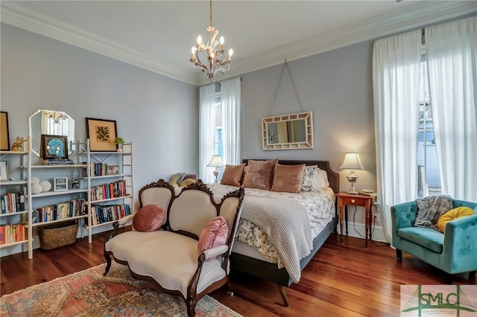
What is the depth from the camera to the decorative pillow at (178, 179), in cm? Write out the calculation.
Edge pixels: (181, 172), (172, 185)
Physical span across the view ≈ 33.7 cm
Span in pixels = √((181 − 172)² + (185 − 172)²) = 16 px
Focal length ≈ 220 px
Depth = focal length × physical span ÷ span in pixels = 220 × 33.7 ÷ 16 = 463.4 cm
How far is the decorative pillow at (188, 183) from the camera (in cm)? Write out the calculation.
Edge pixels: (180, 186), (194, 179)
Physical span across the view ≈ 31.5 cm
Span in pixels = √((194 − 180)² + (186 − 179)²) = 16 px
Depth = focal length × physical span ÷ span in pixels = 220 × 31.5 ÷ 16 = 433.1 cm
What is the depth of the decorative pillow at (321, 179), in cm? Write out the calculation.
Edge pixels: (319, 168), (319, 189)
Physical span across the view ≈ 35.0 cm
Span in pixels = 189 − 168 = 21 px
Depth = focal length × physical span ÷ span in pixels = 220 × 35.0 ÷ 21 = 366.7 cm
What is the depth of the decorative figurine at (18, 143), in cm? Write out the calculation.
Edge pixels: (18, 136), (18, 151)
Physical span across the view ≈ 19.9 cm
Span in pixels = 151 − 136 = 15 px
Depth = focal length × physical span ÷ span in pixels = 220 × 19.9 ÷ 15 = 291.9 cm
